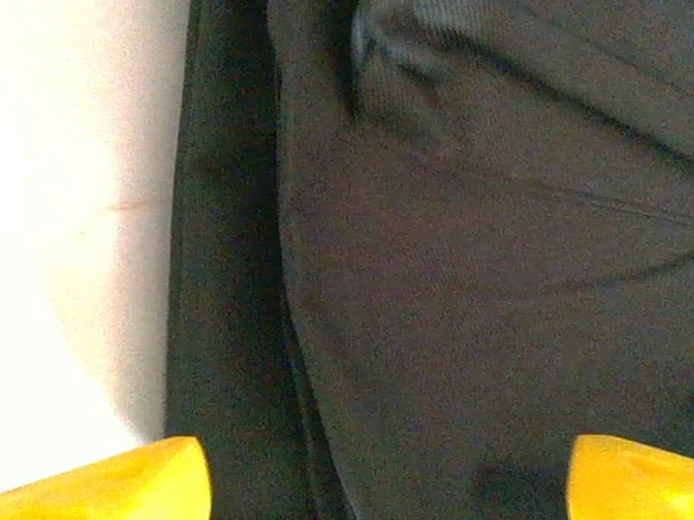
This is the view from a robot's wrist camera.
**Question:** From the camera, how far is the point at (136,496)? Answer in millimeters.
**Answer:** 74 mm

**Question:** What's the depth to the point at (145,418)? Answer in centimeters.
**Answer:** 16.4 cm

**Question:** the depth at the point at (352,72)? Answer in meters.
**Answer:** 0.166 m

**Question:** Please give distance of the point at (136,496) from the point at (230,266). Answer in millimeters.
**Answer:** 85 mm

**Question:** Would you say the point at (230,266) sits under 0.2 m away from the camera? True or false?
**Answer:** True

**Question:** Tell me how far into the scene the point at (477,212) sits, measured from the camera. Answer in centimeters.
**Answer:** 19.6 cm

